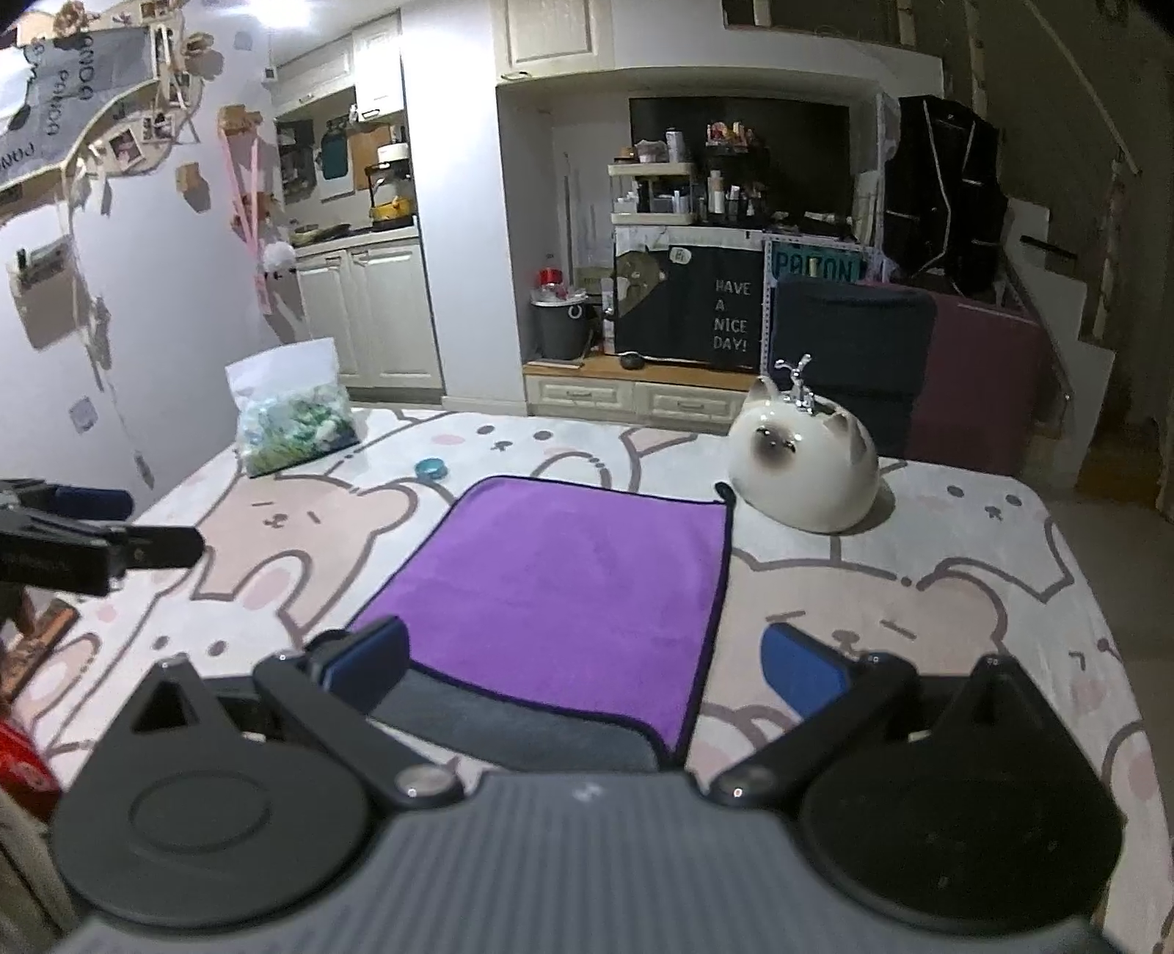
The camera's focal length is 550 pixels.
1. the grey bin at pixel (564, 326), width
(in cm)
Roughly 24 cm.
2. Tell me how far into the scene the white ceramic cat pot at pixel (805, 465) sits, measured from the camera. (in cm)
Roughly 49 cm.
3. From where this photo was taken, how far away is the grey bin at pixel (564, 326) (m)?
Roughly 2.29 m.
